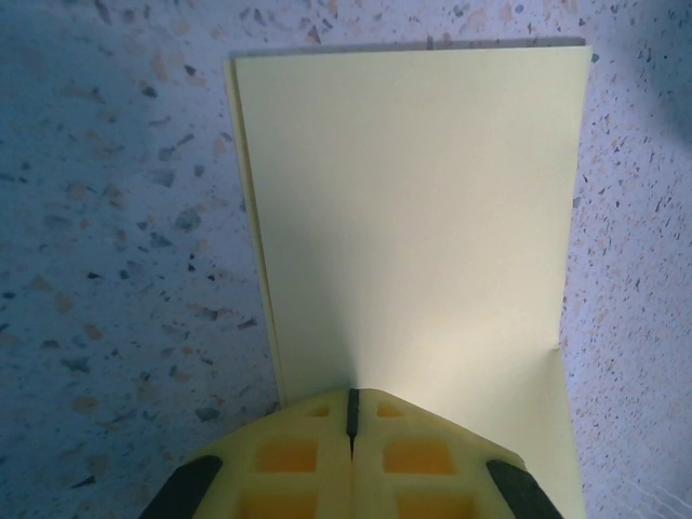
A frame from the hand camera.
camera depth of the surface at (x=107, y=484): 67 millimetres
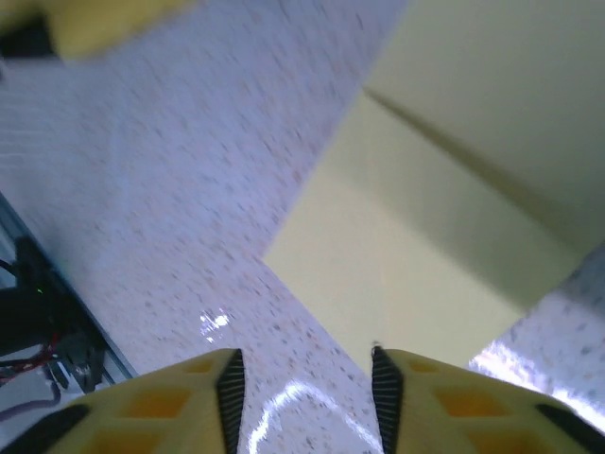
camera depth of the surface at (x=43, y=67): 331 millimetres
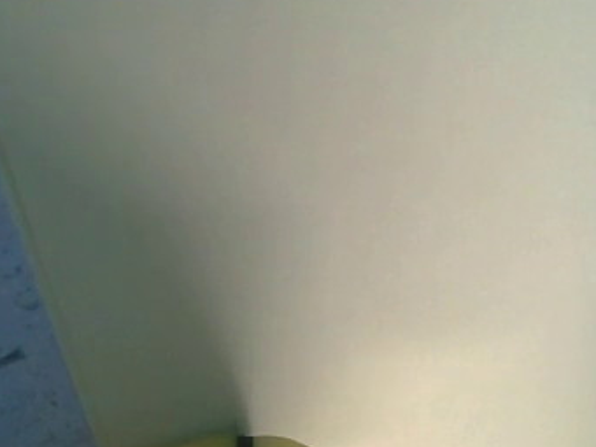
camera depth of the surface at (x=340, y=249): 95 millimetres
